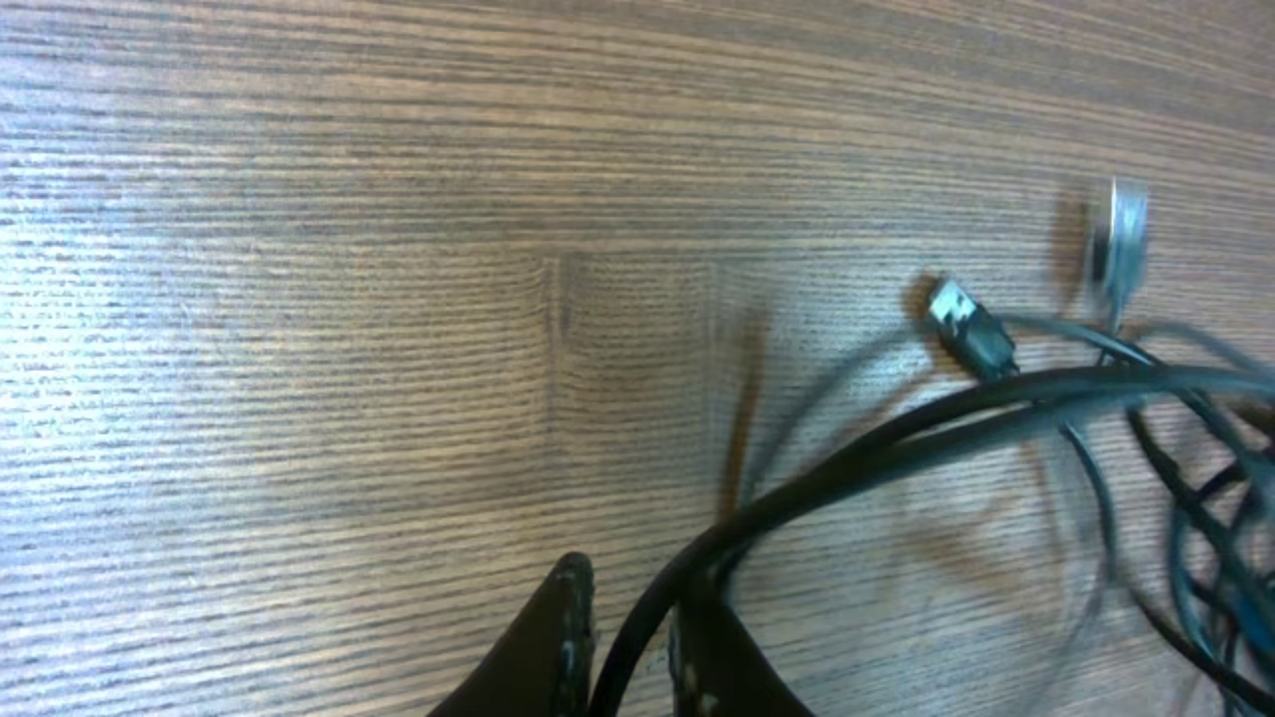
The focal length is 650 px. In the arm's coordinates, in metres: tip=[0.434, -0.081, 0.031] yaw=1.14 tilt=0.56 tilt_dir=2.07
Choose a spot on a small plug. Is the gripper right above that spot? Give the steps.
Small plug: at (977, 339)
Where the gripper would land: (561, 517)
Offset right in the image ≈ 0.110 m
Offset up in the image ≈ 0.038 m
Image right, in the arm's axes = (cos(yaw), sin(yaw)) = (cos(1.14), sin(1.14)) = (0.418, 0.909)
Image up, in the arm's axes = (-sin(yaw), cos(yaw)) = (-0.909, 0.418)
Move = offset right × image right + offset up × image up = 0.110 × (0.418, 0.909) + 0.038 × (-0.909, 0.418) = (0.011, 0.116) m
Target = tip + move = (0.434, -0.081) + (0.011, 0.116) = (0.445, 0.035) m
Distance to move = √(0.011² + 0.116²) = 0.117 m
Lined up (within 0.02 m)? 0.117 ≥ 0.02, so no
